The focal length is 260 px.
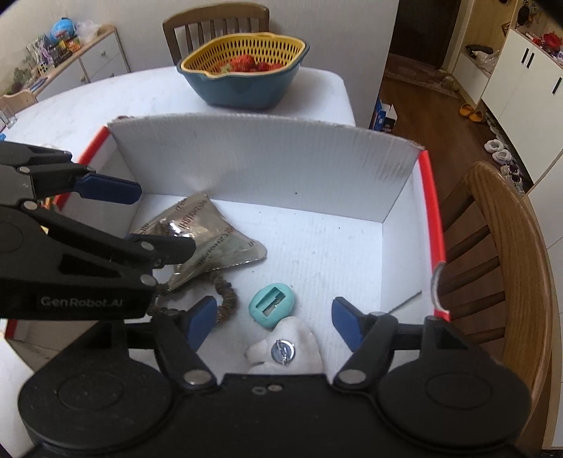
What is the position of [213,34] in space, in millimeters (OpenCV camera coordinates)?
(-272, -900, 864)

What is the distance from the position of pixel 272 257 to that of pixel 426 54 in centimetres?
302.6

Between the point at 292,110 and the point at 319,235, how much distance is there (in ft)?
0.699

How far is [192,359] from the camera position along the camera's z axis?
0.208 feet

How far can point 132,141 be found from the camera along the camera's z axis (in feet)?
0.698

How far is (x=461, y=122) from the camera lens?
1.596 meters

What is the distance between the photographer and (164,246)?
14.1cm

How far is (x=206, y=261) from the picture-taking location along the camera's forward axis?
8.50 inches

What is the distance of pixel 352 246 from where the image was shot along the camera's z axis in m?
0.250

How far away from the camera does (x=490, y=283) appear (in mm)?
937

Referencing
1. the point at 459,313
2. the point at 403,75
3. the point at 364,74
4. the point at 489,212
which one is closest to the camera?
the point at 489,212

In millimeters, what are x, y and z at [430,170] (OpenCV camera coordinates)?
(109, -49, 156)

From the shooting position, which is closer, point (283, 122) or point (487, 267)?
point (283, 122)

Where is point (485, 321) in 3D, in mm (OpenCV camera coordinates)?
(939, 362, 855)

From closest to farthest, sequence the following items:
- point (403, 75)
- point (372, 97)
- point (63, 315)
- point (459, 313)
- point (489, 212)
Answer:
1. point (63, 315)
2. point (489, 212)
3. point (459, 313)
4. point (372, 97)
5. point (403, 75)

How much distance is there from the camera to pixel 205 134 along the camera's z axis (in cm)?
20.2

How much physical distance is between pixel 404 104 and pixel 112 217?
6.889 ft

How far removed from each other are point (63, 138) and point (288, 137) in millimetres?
490

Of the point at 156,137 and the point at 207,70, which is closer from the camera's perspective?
the point at 156,137

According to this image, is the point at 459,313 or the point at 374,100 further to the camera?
the point at 374,100

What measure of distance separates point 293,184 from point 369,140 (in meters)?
0.085

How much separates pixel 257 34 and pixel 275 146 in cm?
32.0

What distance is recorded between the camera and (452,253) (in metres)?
0.403
